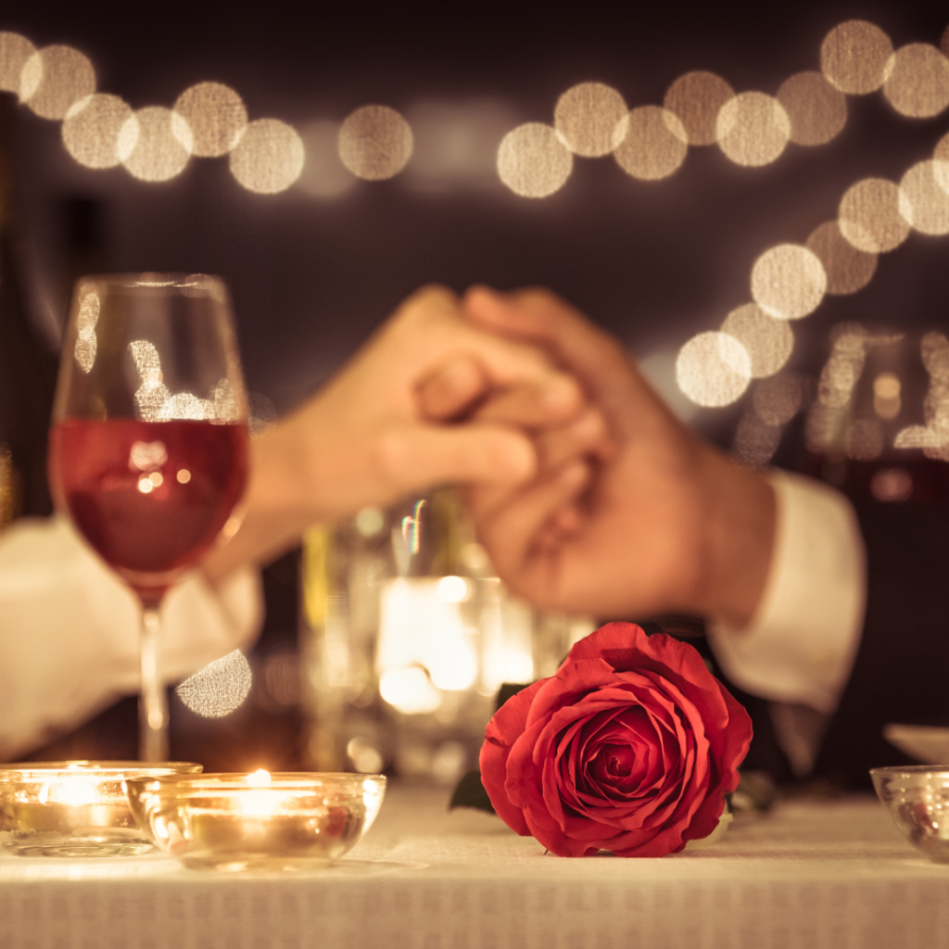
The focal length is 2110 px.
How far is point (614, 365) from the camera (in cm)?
124.9
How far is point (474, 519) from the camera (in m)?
1.239
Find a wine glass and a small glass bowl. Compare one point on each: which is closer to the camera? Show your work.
Wine glass: pixel (148, 440), depth ≈ 88.1 cm
Small glass bowl: pixel (262, 818), depth ≈ 63.8 cm
Compare the depths: 63.8 < 88.1
Closer to the camera: small glass bowl
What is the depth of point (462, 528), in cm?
128.2
